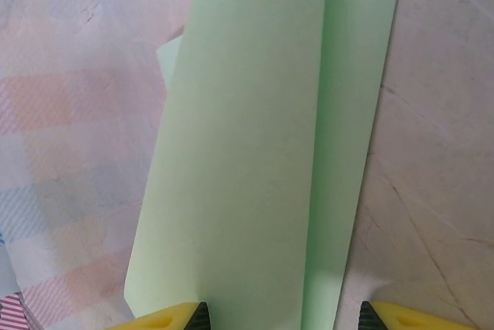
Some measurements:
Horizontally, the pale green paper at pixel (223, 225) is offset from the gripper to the left.
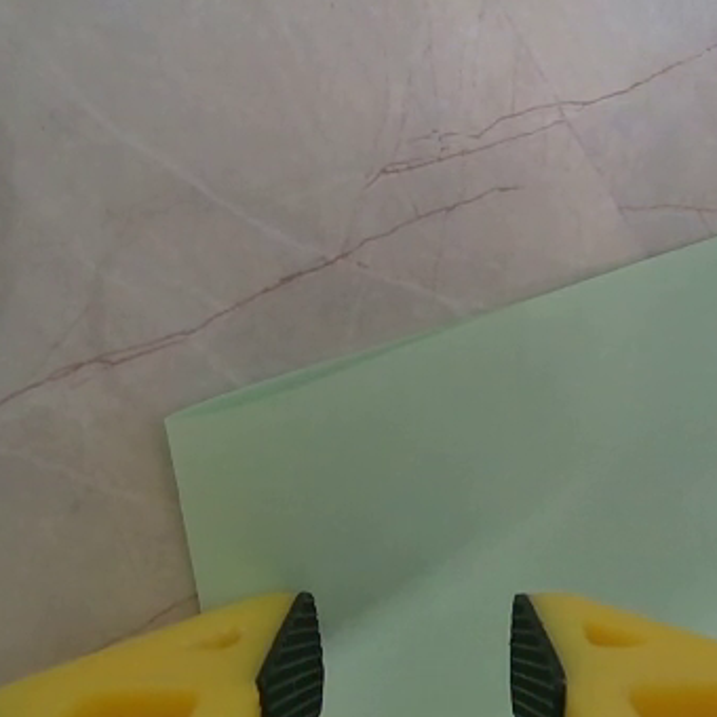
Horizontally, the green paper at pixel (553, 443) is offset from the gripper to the right.
